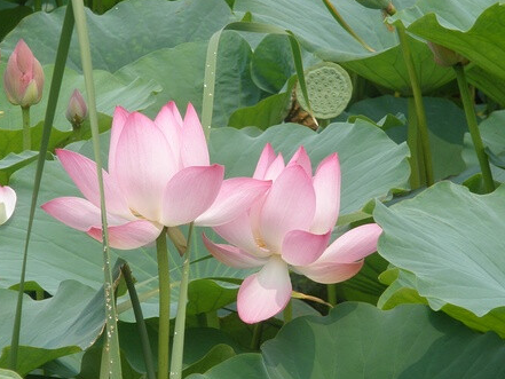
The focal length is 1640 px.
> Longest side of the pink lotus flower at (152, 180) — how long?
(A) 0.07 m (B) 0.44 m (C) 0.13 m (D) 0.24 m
D
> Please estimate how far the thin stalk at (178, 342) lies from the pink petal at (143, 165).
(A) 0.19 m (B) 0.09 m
A
